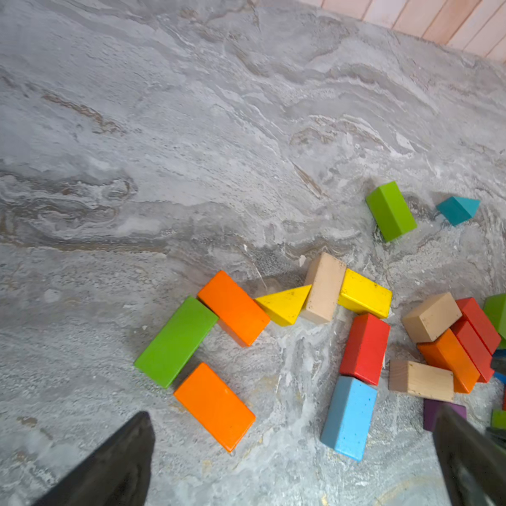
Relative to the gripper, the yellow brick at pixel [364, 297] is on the right.
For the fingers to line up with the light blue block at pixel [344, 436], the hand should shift 0.04 m right.
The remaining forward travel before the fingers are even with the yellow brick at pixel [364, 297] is 0.17 m.
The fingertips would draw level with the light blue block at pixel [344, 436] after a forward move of 0.09 m.
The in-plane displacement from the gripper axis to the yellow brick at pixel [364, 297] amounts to 0.07 m right and 0.07 m down.
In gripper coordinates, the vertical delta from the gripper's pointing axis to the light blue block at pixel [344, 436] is 0.14 m down.
